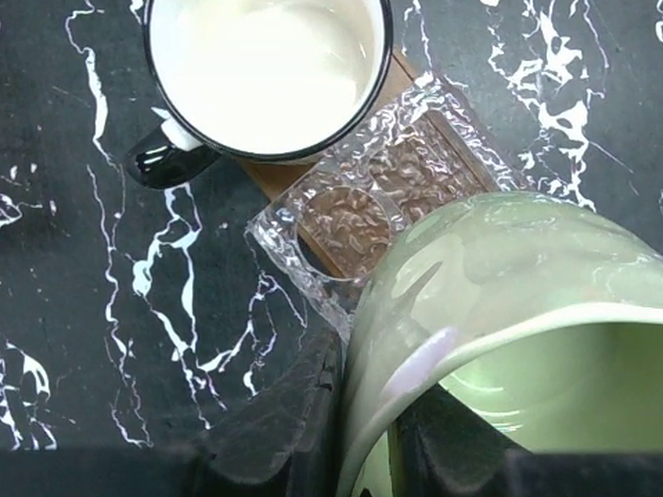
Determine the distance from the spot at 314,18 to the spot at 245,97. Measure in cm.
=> ~4 centimeters.
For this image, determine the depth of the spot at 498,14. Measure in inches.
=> ~13 inches.
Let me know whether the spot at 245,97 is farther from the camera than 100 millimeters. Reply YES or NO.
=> YES.
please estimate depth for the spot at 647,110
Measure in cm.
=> ~33 centimeters.
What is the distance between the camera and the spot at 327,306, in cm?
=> ~24 centimeters.
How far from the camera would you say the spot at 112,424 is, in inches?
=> ~14 inches.
